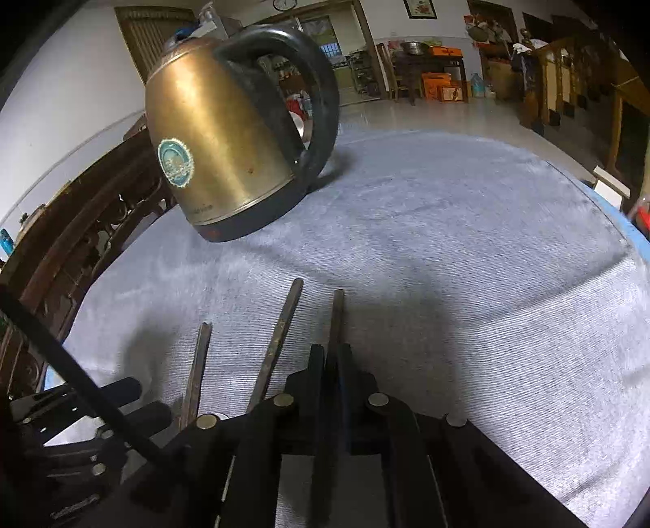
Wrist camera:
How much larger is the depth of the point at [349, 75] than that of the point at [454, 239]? approx. 299 cm
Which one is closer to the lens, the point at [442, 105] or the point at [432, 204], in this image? the point at [432, 204]
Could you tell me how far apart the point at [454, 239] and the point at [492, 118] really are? approx. 298 cm
